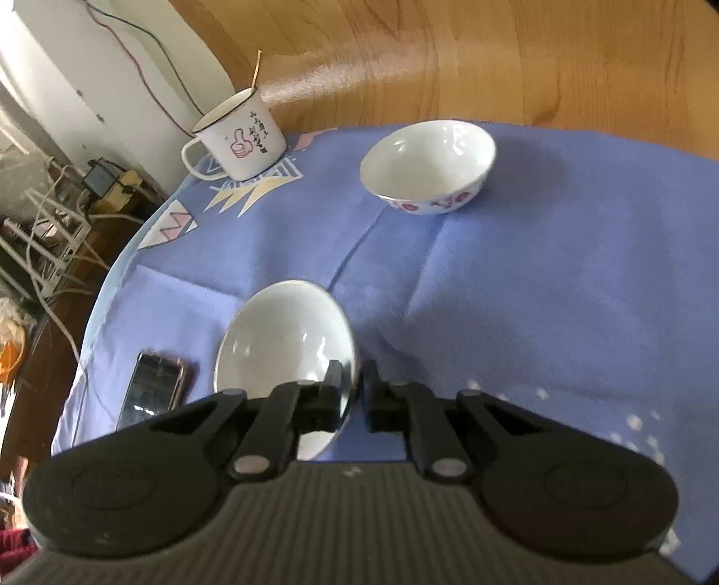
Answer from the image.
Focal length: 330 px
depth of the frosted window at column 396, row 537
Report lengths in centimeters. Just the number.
Not visible
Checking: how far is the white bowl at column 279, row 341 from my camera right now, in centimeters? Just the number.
16.5
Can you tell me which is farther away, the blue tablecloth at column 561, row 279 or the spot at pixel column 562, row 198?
spot at pixel column 562, row 198
